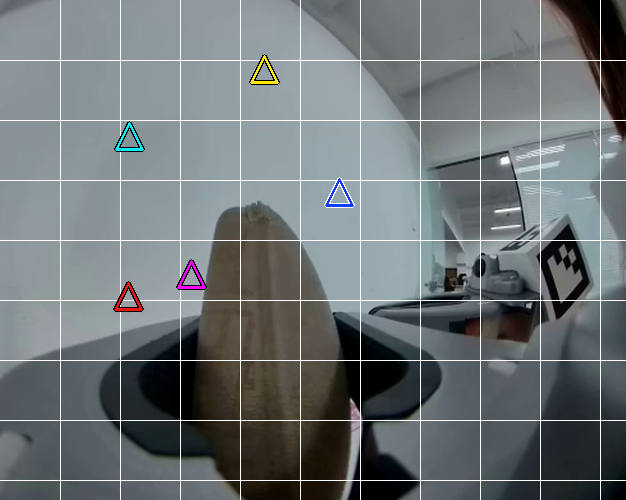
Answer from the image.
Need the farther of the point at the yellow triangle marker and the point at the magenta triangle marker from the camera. the point at the yellow triangle marker
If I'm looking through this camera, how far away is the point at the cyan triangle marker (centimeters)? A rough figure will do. 25cm
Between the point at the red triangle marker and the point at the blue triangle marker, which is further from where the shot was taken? the point at the blue triangle marker
